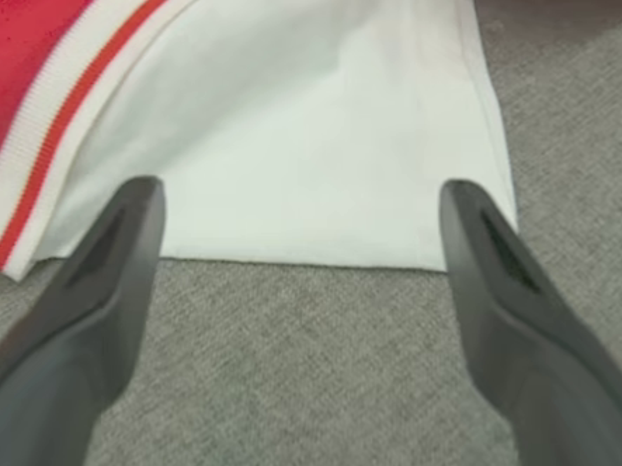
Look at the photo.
camera-to-point (252,345) distance = 153 mm
lens-to-point (63,355) distance = 74 mm
measured depth of point (560,51) = 209 mm
camera-nearest of point (544,215) and point (30,84) = point (30,84)
